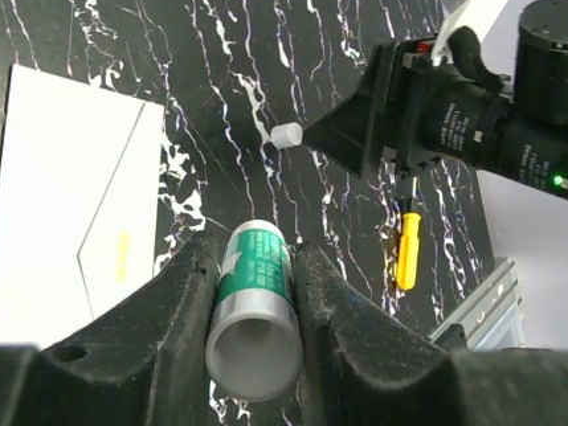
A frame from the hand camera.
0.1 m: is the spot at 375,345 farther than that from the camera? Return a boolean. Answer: False
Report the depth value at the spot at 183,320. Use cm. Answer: The camera is 9.2 cm from the spot at 183,320.
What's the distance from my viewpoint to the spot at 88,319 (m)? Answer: Looks like 0.357 m.
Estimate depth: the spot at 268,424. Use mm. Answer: Roughly 475 mm from the viewpoint.
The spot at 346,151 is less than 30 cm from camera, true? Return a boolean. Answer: False
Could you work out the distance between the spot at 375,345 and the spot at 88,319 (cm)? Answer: About 31.1 cm apart.
